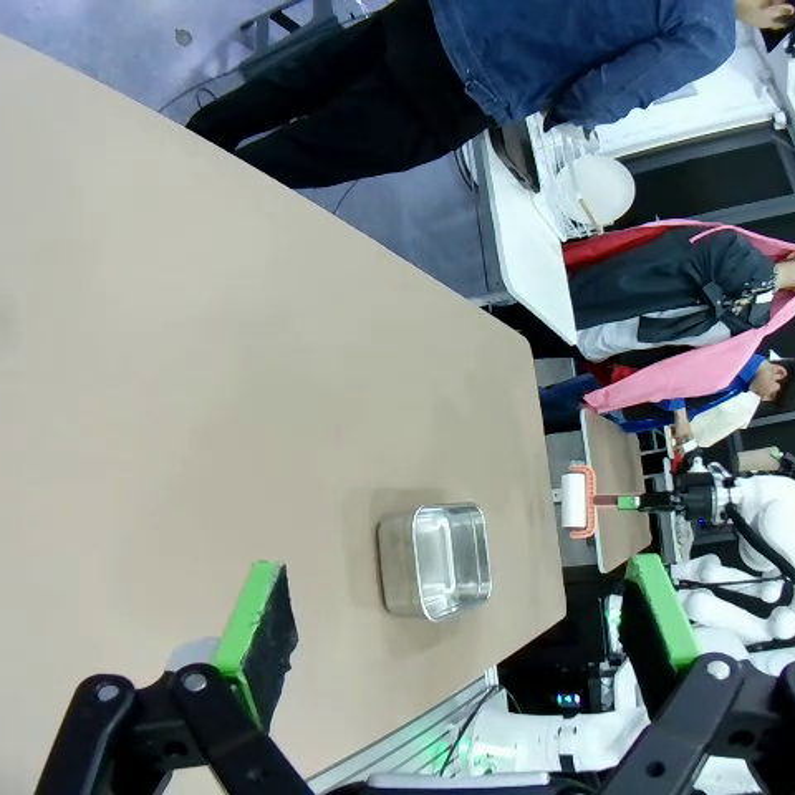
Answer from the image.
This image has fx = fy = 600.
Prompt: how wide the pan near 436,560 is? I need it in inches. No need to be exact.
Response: 5 in

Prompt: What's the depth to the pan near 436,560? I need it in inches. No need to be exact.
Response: I'd estimate 26 in.

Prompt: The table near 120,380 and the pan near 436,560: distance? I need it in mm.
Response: Just about 409 mm.

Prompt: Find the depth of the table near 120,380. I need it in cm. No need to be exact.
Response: Roughly 39 cm from the viewpoint.

